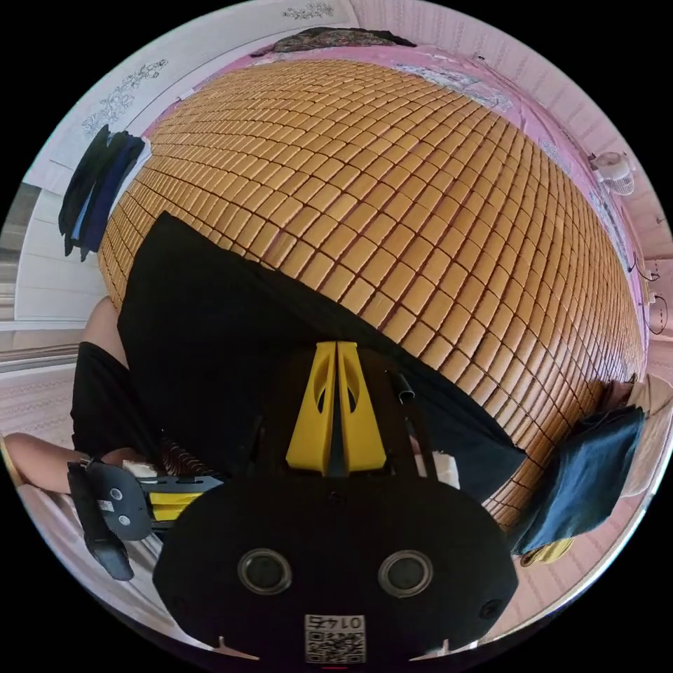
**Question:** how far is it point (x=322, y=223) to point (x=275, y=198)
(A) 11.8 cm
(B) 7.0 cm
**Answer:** (B)

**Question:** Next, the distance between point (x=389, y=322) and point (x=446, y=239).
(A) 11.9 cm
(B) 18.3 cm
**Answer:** (A)

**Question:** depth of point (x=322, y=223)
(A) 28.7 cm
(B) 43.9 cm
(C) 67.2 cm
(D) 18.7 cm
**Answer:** (D)

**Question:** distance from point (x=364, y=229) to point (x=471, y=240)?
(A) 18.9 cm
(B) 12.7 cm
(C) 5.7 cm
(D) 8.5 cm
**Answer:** (B)

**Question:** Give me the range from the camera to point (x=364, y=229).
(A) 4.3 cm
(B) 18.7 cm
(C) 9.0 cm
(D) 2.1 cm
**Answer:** (B)

